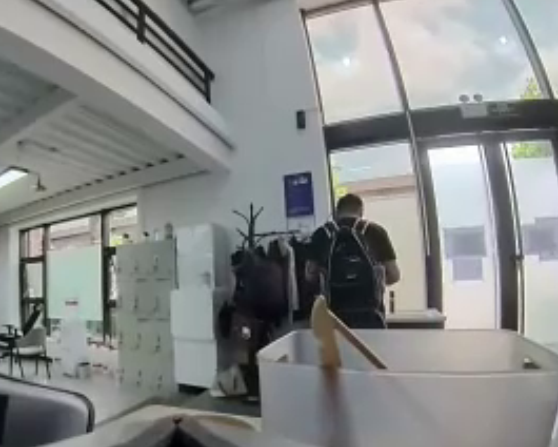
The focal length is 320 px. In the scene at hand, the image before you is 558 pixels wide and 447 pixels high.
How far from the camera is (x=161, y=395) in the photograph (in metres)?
2.973

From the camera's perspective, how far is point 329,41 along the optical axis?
407.0 centimetres

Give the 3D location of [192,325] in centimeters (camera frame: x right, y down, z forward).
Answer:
(-83.1, 102.3, 300.7)

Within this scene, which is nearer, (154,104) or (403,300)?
(154,104)

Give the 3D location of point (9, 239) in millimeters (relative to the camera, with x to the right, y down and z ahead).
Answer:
(-4893, 166, 4520)

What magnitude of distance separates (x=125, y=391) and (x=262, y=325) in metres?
2.020

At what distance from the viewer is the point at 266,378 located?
0.374 m

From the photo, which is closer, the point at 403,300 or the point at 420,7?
the point at 403,300

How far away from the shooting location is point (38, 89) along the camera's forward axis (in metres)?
2.009

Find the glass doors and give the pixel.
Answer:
(464,232)

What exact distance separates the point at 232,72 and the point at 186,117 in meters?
1.487

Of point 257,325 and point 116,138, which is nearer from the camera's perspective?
point 257,325

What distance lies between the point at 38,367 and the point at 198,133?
4267 millimetres

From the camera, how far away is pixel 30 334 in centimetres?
333.5

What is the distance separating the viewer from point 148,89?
2.337 metres

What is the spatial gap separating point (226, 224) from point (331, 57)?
8.140ft

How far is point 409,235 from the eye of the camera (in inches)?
137.34

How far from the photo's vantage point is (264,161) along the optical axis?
3.692 meters
